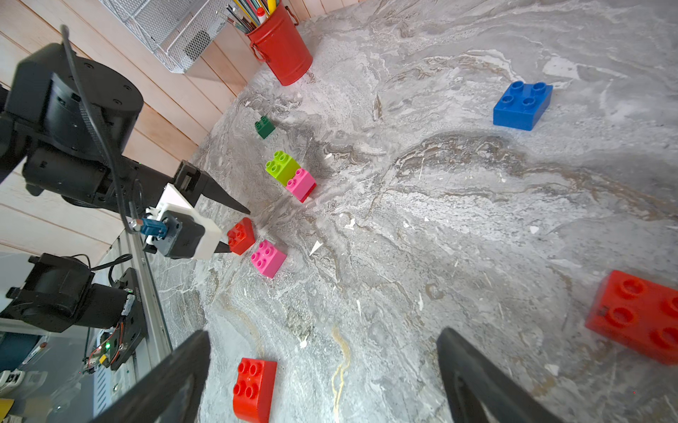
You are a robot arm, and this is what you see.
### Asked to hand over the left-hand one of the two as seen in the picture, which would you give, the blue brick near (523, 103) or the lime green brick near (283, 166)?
the lime green brick

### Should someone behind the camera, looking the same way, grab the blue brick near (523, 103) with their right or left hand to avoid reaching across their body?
right

